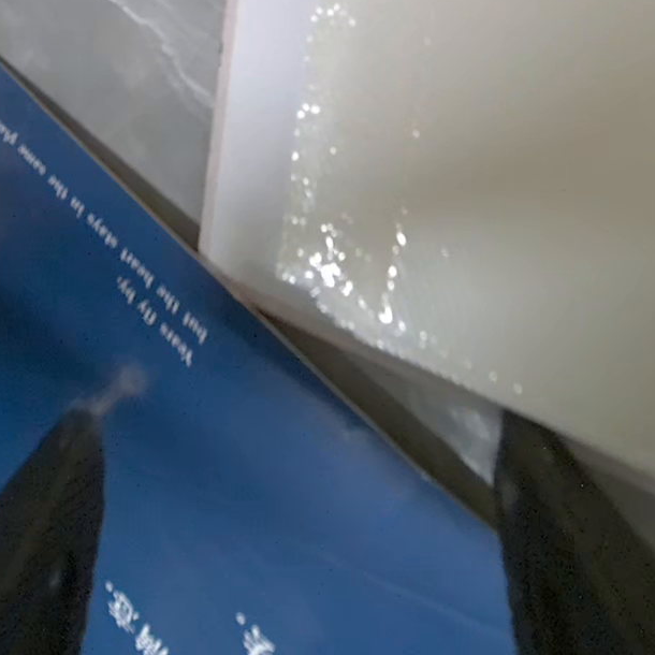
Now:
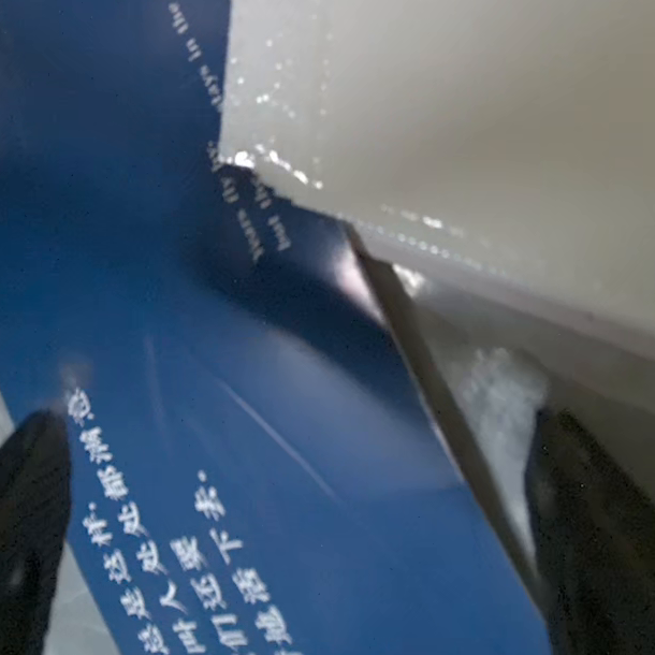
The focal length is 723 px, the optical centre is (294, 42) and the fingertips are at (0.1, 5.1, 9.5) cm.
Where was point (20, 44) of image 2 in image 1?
[52, 124]
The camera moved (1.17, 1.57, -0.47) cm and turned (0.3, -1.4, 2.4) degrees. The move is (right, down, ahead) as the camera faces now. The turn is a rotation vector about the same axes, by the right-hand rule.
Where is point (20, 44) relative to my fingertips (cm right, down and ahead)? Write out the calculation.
Match in image 1: (52, 124)
Lens distortion: small
Corrected for the turn = (52, 124) rotated by (-0.3, 1.4, -2.4) degrees = (75, 137)
Shift in y = 137 − 44 = 93 px
Pixels from centre = 137 − 42 = 95 px
Depth = (focal length × move down − pixels from centre × move ahead) ÷ shift = (723 × 1.57 − 95 × (-0.47)) ÷ 93 = (1135.11 − (-44.65)) ÷ 93 = 1179.76 ÷ 93 = 12.7 cm
Right of the camera = (x − centre x) × depth ÷ focal length = (20 − 294) × 12.7 ÷ 723 = -4.8 cm
Down from the camera = (y − centre y) × depth ÷ focal length = (44 − 42) × 12.7 ÷ 723 = 0.0 cm
From the fingertips = (right, down, depth) − fingertips = (-4.8, 0.0, 12.7) − (0.1, 5.1, 9.5) = (-4.9, -5.1, 3.2) cm
Between the fingers? no
